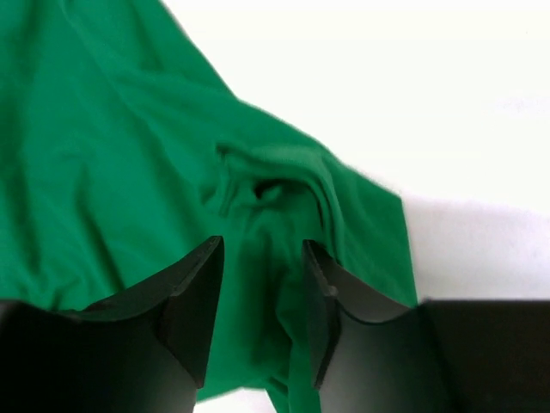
Is the cloth seen at (134, 158) rightward of where the gripper currently is? No
Looking at this photo, what's the depth of the cloth seen at (134, 158)? 0.195m
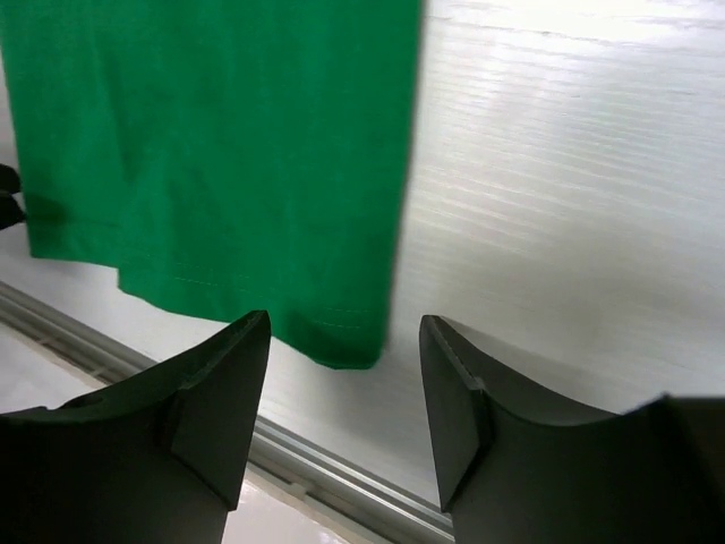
Is the cloth seen at (212, 146) rightward of where the gripper currently is? No
Looking at this photo, what's the depth of the cloth seen at (212, 146)? 0.169m
